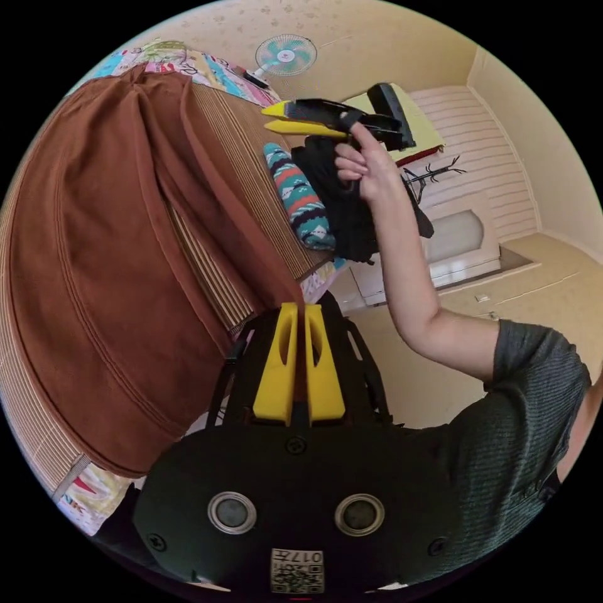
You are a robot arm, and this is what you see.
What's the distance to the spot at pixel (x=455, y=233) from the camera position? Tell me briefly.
The camera is 1.52 meters from the spot at pixel (x=455, y=233).
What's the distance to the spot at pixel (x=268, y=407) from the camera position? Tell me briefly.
The camera is 0.06 meters from the spot at pixel (x=268, y=407).
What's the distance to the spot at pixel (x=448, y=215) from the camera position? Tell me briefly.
The camera is 1.45 meters from the spot at pixel (x=448, y=215).
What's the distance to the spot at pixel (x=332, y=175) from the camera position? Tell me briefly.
The camera is 0.35 meters from the spot at pixel (x=332, y=175).
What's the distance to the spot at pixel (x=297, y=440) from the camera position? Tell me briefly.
The camera is 0.05 meters from the spot at pixel (x=297, y=440).
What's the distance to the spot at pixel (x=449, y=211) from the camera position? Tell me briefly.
The camera is 1.42 meters from the spot at pixel (x=449, y=211).
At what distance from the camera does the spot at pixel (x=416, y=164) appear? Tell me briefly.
Close to 1.27 meters.
